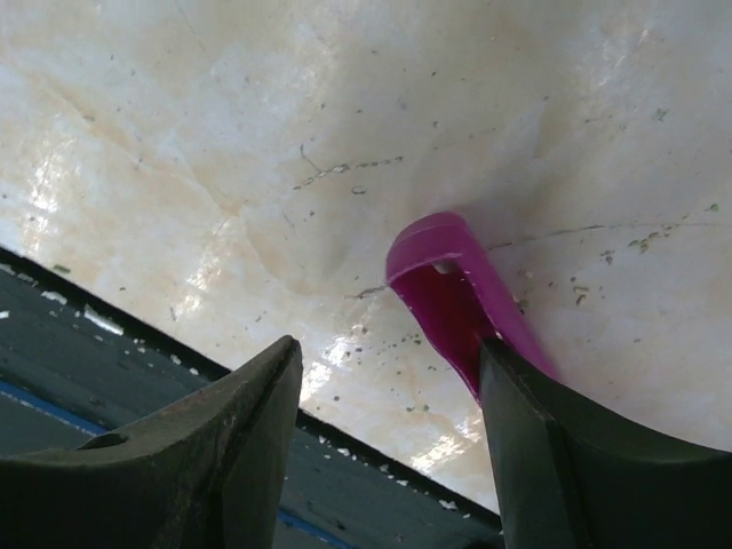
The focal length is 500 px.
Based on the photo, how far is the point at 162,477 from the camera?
0.204 feet

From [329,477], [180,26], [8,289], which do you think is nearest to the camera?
[180,26]

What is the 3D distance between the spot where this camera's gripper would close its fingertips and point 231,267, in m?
0.058

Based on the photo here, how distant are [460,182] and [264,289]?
0.241 ft

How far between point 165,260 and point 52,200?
1.47 inches

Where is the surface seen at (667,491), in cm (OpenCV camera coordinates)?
(3.0, 2.1, 4.6)

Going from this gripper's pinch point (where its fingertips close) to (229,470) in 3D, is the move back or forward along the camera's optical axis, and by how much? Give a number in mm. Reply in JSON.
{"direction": "back", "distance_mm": 62}

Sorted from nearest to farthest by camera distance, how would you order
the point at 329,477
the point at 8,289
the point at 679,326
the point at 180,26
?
1. the point at 180,26
2. the point at 679,326
3. the point at 8,289
4. the point at 329,477

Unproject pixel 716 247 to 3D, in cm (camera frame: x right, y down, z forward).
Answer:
(9.6, -0.7, 12.8)

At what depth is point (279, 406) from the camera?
4.84 inches

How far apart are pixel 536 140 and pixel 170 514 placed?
10.9 centimetres

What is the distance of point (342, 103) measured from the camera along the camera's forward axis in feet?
0.413

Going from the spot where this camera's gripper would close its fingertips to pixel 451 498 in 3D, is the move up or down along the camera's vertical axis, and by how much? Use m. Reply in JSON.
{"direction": "down", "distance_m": 0.077}

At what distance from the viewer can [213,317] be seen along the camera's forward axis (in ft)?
0.579

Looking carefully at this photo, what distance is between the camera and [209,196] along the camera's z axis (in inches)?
5.86

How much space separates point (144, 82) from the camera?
5.22 inches

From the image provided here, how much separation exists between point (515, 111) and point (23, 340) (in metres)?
0.196

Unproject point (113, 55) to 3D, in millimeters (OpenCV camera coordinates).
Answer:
(-64, -56, 130)

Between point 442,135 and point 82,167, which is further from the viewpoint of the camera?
point 82,167

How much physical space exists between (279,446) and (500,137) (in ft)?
0.312

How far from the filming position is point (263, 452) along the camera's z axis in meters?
0.107

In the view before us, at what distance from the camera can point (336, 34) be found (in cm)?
11.7

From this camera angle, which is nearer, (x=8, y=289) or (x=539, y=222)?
(x=539, y=222)

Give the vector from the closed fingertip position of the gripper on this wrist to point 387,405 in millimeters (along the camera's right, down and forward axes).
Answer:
(0, 28, 38)

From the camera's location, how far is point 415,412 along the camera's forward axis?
18.6 centimetres

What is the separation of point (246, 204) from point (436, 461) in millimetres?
128
